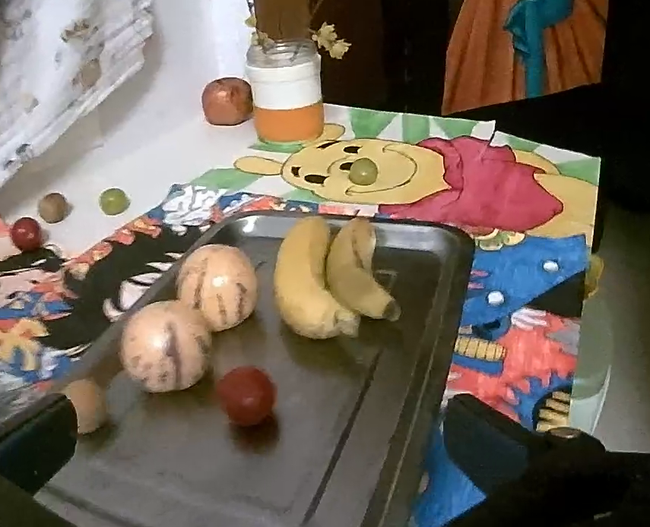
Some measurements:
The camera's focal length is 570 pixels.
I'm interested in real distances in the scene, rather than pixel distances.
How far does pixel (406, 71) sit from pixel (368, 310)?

66.6 cm

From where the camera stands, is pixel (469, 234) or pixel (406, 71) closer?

pixel (469, 234)

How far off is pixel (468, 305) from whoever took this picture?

36.1 cm

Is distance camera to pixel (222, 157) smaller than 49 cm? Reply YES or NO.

NO

